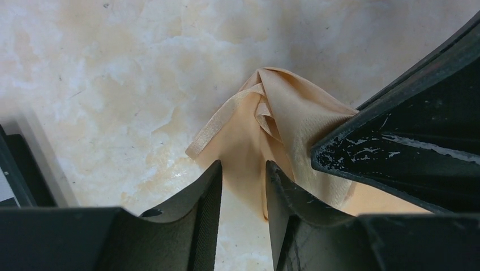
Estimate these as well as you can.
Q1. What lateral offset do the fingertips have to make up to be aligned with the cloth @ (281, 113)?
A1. Right 0.020 m.

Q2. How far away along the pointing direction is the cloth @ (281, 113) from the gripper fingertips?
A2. 0.012 m.

